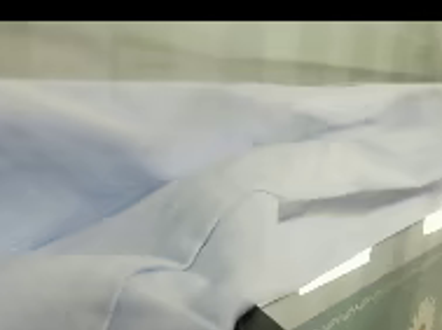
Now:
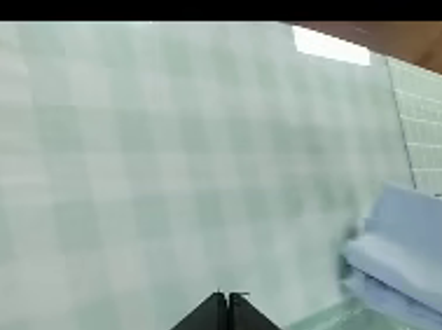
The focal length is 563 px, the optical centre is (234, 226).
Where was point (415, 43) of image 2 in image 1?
out of view
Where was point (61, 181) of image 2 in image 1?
[131, 97]
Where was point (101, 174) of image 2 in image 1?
[189, 90]
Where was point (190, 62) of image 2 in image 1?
out of view
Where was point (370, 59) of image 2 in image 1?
out of view
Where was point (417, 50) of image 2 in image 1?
out of view
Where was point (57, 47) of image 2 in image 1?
out of view
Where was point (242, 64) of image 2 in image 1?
out of view
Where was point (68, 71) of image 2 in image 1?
out of view
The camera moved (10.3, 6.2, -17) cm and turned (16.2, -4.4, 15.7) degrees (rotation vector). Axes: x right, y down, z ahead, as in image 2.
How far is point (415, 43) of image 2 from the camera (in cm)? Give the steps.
Same point in image 1: out of view, so can't triangulate
Estimated depth ~ 384.3 cm
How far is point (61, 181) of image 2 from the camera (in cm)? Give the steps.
Same point in image 1: (131, 97)
Lens distortion: small
With the camera's turn undone = (131, 97) rotated by (-16.2, 4.4, -15.7) degrees = (168, 283)
Disparity in x = 168 - 61 = 107 px
Pixels from centre = 168 - 234 = -66 px
Depth = (focal length * move right - pixels from centre * move ahead) / disparity = (563 * 10.3 - (-66) * (-17)) / 107 = (5798.9 - 1122) / 107 = 4676.9 / 107 = 43.7 cm
